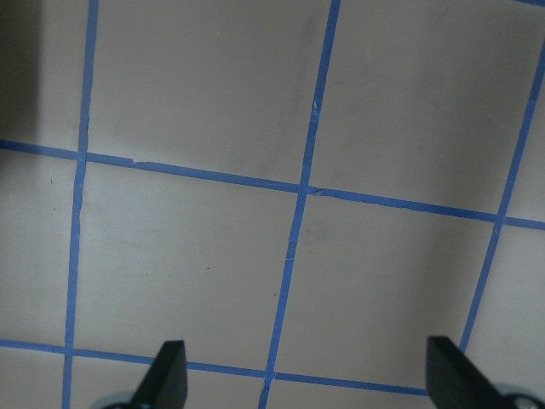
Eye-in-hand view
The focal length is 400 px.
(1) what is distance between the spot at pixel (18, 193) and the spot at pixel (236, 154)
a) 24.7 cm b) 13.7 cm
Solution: a) 24.7 cm
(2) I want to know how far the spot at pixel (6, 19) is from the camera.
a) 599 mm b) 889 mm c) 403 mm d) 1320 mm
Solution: c) 403 mm
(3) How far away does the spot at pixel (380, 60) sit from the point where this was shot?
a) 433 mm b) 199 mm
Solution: a) 433 mm
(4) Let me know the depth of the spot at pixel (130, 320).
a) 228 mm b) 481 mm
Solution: b) 481 mm
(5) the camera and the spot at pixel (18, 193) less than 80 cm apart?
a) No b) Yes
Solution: b) Yes
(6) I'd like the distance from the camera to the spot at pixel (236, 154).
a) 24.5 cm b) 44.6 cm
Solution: b) 44.6 cm
